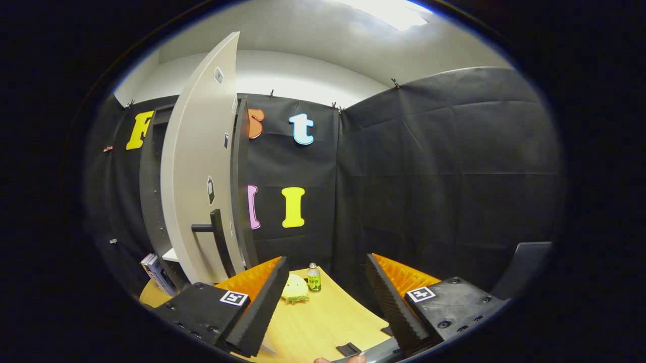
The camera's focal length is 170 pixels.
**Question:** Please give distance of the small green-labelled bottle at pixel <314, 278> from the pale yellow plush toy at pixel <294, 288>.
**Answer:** 10.1 cm.

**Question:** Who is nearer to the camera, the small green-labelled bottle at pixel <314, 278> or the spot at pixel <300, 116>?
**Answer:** The small green-labelled bottle at pixel <314, 278>.

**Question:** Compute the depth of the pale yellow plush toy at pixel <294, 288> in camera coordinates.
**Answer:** 56.9 cm.

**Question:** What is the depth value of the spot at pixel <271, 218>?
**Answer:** 105.1 cm.

